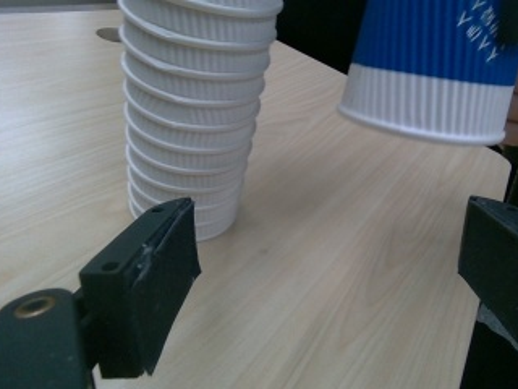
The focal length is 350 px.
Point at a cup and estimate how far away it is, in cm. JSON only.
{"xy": [431, 76], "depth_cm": 13.1}
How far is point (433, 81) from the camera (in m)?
0.13
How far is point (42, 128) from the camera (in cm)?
29.0
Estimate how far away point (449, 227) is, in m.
0.34
